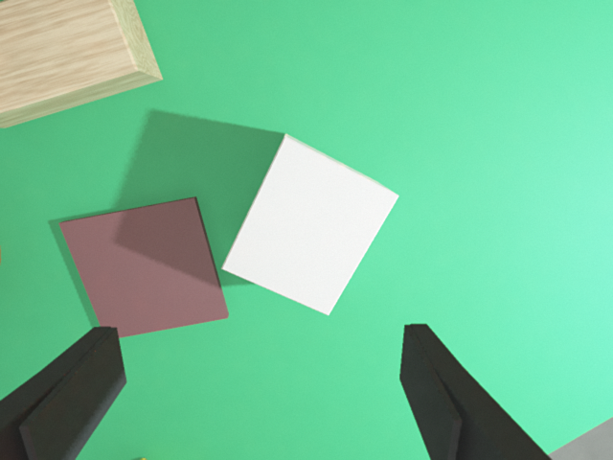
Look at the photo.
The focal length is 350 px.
Query: Ranking the block at [69, 55] and pixel [214, 56] by distance from the camera, which comes out farther?
A. pixel [214, 56] B. the block at [69, 55]
Result: A
Query: Determine whether pixel [513, 411] is positioned farther from the camera than the tile at [147, 266].
A. Yes B. No
Result: A
Query: The tile at [147, 266] to the block at [69, 55], how far?
A. 129 mm B. 63 mm C. 90 mm
Result: A
Query: Estimate depth: the box at [308, 226].
A. 111 mm B. 312 mm C. 67 mm D. 186 mm
Result: D
